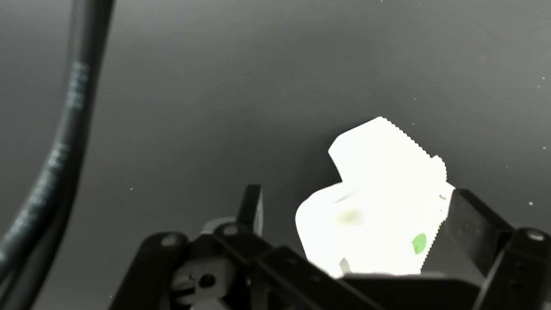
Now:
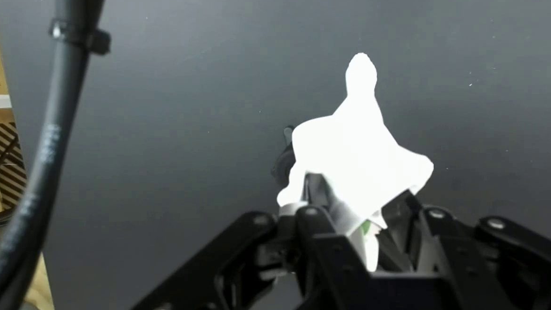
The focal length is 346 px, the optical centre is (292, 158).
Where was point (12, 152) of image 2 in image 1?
out of view
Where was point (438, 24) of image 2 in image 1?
[340, 84]
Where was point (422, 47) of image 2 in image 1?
[311, 112]
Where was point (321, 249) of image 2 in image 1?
on the gripper
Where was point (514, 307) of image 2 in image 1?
on the gripper
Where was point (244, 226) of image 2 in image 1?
on the gripper
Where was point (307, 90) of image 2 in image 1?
[136, 135]
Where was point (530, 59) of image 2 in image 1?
[453, 164]
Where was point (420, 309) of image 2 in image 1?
on the gripper
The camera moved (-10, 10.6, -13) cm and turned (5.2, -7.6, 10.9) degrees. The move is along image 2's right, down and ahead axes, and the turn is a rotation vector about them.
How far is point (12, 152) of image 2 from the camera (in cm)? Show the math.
Match in image 1: out of view, so can't triangulate
Estimated depth ≈ 133.3 cm
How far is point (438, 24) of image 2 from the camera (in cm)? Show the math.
Match in image 1: (340, 84)
Lens distortion: small
Without the rotation = (340, 84) rotated by (-5.2, 7.6, -10.9) degrees = (374, 103)
Disparity in y = 103 − 24 = 79 px
Pixels from centre = 103 − 158 = -55 px
Depth = (focal length × move down − pixels from centre × move ahead) ÷ disparity = (346 × 10.6 − (-55) × (-13)) ÷ 79 = (3667.6 − 715) ÷ 79 = 2952.6 ÷ 79 = 37.4 cm
